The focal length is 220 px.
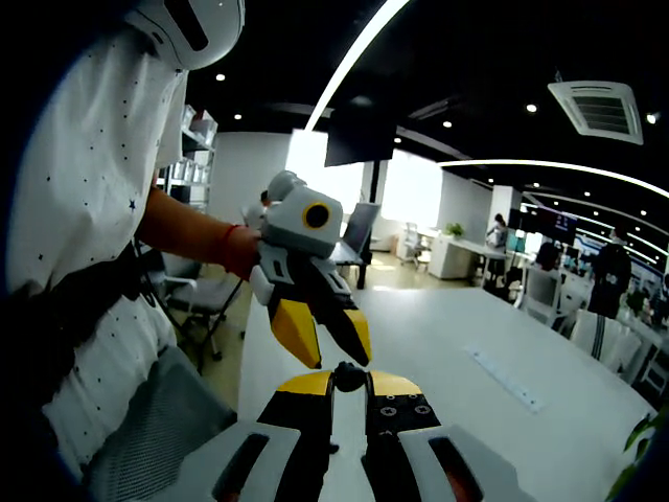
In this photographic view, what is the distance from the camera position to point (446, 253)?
366.4cm

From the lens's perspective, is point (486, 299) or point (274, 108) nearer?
point (486, 299)

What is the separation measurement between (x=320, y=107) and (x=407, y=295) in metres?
3.09

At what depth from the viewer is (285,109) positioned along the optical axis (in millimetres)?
3034

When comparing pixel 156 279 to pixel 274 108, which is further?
pixel 274 108

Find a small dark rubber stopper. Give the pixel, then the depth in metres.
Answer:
[348, 375], 0.109 metres

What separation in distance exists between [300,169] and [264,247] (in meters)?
4.34

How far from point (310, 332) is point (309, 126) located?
4297 millimetres

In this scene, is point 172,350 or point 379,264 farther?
point 379,264

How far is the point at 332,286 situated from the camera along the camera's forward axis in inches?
8.27

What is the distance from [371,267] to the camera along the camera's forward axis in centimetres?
394.3

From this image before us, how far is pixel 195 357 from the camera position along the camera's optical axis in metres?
1.15

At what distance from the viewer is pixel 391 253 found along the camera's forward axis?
5207 millimetres

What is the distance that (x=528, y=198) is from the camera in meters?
4.76

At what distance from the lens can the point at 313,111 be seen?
3092mm

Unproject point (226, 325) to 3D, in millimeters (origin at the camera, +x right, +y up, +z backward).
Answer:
(-981, -489, -1604)

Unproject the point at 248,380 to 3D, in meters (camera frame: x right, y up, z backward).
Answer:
(-0.185, -0.218, -0.357)

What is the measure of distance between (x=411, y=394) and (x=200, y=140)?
9.542 ft
